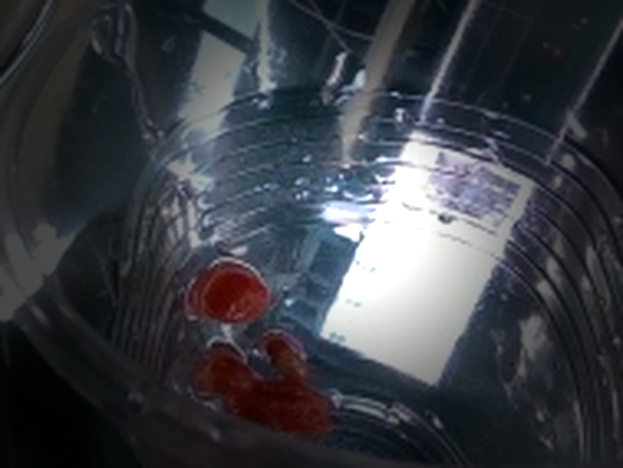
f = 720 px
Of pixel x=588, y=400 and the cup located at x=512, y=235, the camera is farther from the cup located at x=512, y=235.
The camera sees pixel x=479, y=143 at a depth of 0.147 m.
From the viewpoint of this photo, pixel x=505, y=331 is 0.151 m away.
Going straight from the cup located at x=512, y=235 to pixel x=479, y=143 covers 0.020 m.
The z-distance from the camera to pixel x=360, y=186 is 0.158 m.
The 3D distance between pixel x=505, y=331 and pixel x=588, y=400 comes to 0.029 m.
